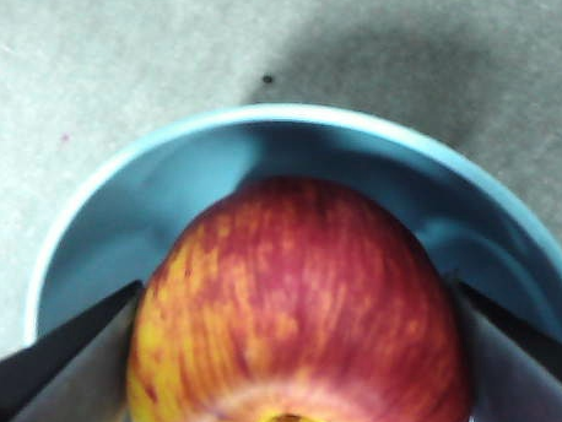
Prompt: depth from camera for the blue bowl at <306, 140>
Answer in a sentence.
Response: The depth at the blue bowl at <306, 140> is 0.140 m.

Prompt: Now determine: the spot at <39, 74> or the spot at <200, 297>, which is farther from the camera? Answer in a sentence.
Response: Between the spot at <39, 74> and the spot at <200, 297>, the greater distance from the camera belongs to the spot at <39, 74>.

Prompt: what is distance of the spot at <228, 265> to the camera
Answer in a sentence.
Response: The distance from the camera to the spot at <228, 265> is 0.101 m.

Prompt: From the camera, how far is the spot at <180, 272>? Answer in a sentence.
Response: The distance from the camera to the spot at <180, 272> comes out to 0.105 m.

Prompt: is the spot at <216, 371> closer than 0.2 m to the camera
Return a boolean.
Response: true

